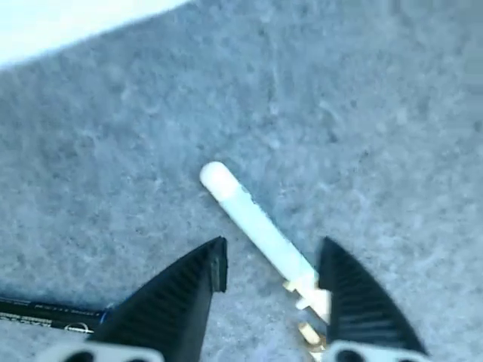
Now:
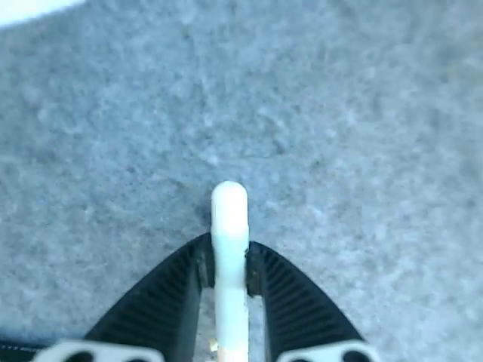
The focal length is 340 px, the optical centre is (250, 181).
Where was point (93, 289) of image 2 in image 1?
[147, 257]
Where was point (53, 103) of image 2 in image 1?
[134, 85]
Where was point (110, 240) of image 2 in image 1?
[169, 213]
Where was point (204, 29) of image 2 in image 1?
[280, 26]
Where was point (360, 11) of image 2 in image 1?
[419, 20]
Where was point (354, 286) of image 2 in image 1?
[388, 270]
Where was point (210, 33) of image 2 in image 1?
[283, 31]
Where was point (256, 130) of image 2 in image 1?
[315, 121]
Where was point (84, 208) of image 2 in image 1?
[153, 180]
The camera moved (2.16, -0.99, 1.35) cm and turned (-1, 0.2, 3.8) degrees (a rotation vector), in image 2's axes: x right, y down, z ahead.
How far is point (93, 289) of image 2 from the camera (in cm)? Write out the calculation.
Same point in image 1: (147, 257)
Lens distortion: small
Corrected for the turn = (147, 257) rotated by (1, -0.2, -3.8) degrees = (151, 258)
Shift in x = 151 - 93 = 58 px
Pixels from centre = 151 - 250 = -99 px
Depth = (focal length · move right - pixels from centre · move ahead) / shift = (340 · 2.16 - (-99) · 1.35) / 58 = (734.4 - (-133.65)) / 58 = 868.05 / 58 = 15.0 cm
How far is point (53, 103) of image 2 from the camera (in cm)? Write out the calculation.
Same point in image 1: (134, 85)
Lens distortion: small
Corrected for the turn = (134, 85) rotated by (1, -0.2, -3.8) degrees = (126, 86)
Shift in x = 126 - 53 = 73 px
Pixels from centre = 126 - 250 = -124 px
Depth = (focal length · move right - pixels from centre · move ahead) / shift = (340 · 2.16 - (-124) · 1.35) / 73 = (734.4 - (-167.4)) / 73 = 901.8 / 73 = 12.4 cm
